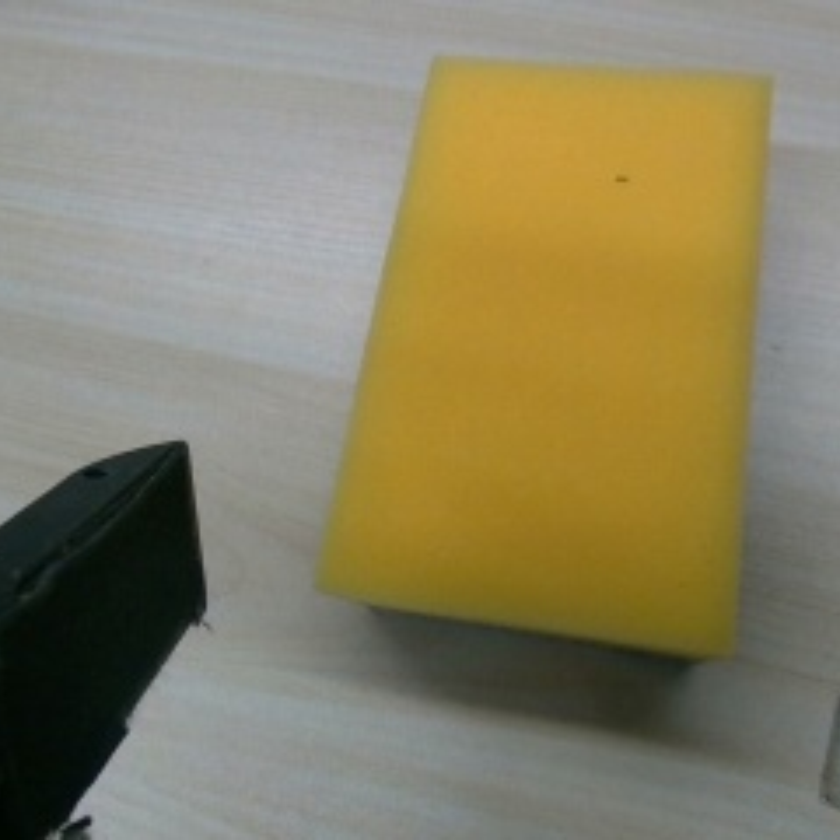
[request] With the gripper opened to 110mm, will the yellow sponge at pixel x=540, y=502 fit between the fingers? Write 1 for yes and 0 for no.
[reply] 1
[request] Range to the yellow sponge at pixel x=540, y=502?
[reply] 126mm from the camera.
